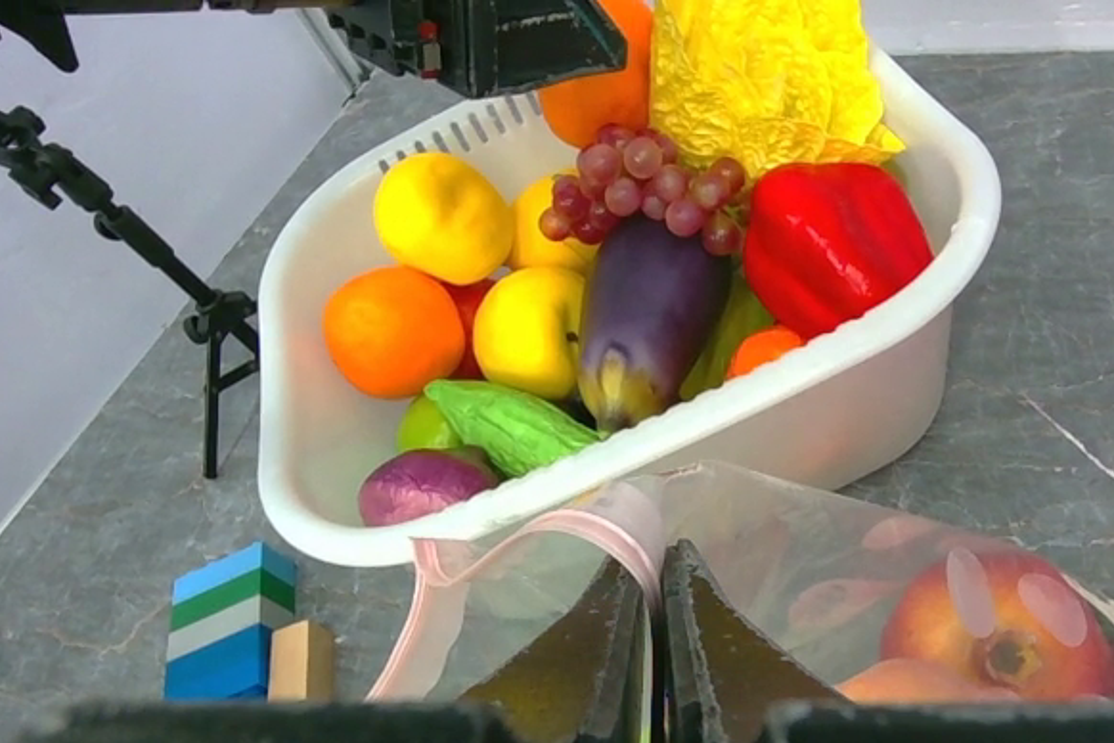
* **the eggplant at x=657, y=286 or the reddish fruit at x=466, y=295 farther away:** The reddish fruit.
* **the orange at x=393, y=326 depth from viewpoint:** 438 mm.
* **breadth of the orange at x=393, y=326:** 71 mm.
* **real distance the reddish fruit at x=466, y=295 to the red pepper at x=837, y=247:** 225 mm.
